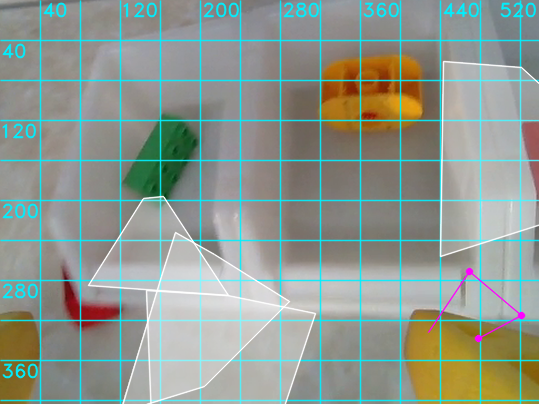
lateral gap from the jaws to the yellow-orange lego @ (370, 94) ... Right 9 cm.
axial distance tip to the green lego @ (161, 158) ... 22 cm.
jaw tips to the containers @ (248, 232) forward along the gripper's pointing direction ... 12 cm.
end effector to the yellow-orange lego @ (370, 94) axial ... 19 cm.
